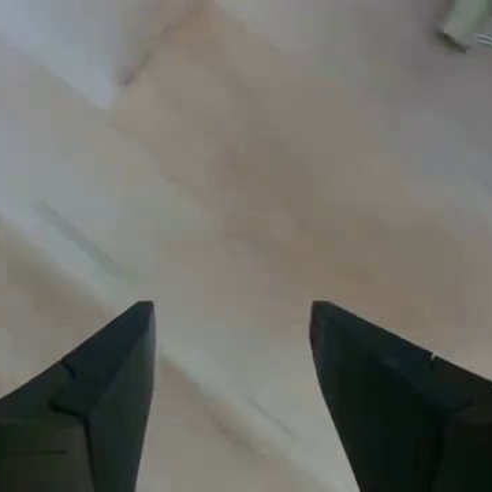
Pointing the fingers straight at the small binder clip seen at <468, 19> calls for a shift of 2.3 inches right and 2.7 inches up.
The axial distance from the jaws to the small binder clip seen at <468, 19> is 1.2 inches.
